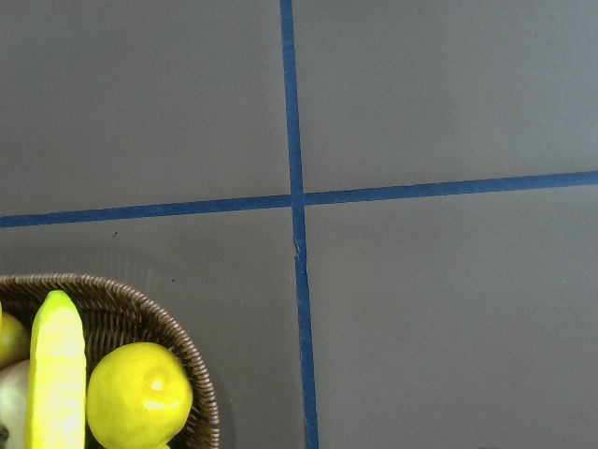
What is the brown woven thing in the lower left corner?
It is a wicker-style basket.
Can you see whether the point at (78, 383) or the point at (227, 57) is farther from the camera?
The point at (227, 57).
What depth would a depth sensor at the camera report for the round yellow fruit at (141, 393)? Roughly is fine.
11 in.
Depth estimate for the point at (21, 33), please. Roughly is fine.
15 in.
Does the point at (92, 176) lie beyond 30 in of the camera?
No.
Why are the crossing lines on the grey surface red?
The crossing lines are actually blue, not red.
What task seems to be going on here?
Possibly picking or placing toy fruit
